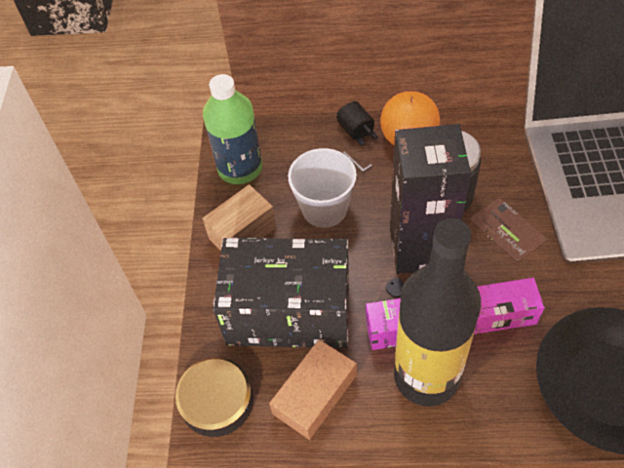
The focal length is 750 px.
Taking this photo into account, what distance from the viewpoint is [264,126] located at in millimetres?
1092

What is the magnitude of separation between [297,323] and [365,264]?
0.153 m

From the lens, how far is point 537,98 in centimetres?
102.1

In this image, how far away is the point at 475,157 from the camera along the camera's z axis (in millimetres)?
912

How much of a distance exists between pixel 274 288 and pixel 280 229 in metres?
0.171

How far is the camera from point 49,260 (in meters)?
1.140

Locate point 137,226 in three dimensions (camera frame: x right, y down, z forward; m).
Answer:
(-0.421, -0.018, 1.806)

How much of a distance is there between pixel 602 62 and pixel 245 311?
1.904 feet

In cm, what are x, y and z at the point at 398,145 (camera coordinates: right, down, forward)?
(9.2, -9.4, 80.2)

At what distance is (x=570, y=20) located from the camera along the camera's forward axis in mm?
961

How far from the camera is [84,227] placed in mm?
1297

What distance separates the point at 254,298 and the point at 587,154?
1.658 feet

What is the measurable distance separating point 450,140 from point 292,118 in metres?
0.352

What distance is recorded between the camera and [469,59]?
143.6cm

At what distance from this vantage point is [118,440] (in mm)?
1448

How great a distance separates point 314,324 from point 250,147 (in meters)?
0.273

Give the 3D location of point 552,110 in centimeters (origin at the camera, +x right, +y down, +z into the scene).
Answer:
(33.0, -17.0, 103.3)

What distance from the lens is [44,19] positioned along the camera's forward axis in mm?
2145
